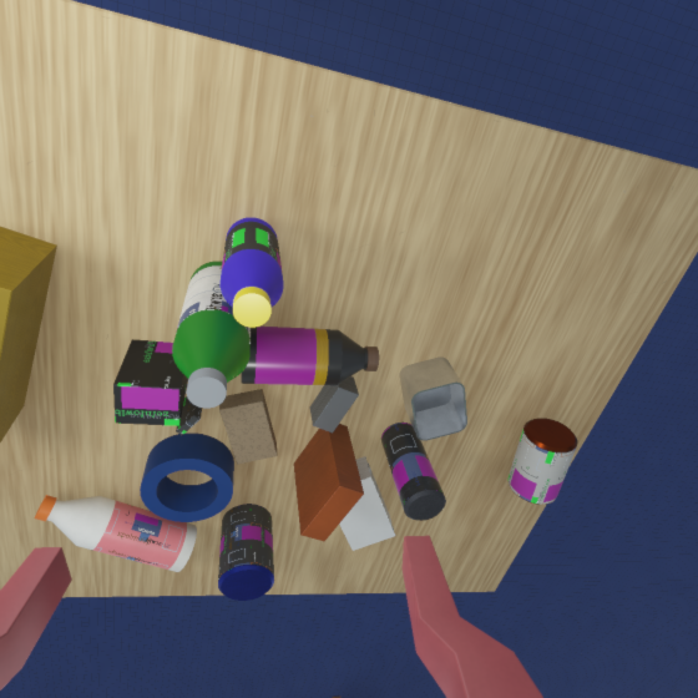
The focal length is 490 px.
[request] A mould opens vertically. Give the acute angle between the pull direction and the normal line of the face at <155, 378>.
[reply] 90°
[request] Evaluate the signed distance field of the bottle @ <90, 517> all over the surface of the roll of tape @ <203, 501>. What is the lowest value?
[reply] 27mm
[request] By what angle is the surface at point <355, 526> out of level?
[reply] 0°
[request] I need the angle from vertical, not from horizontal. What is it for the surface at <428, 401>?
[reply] 88°
